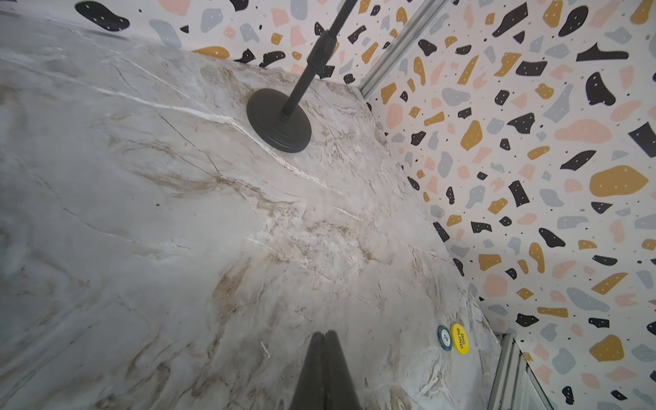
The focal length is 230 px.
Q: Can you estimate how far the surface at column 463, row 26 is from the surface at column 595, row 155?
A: around 361 mm
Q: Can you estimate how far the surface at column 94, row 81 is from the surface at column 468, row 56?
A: around 669 mm
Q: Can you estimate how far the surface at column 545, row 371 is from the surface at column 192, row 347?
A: around 784 mm
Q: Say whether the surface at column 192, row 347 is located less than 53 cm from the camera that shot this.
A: yes
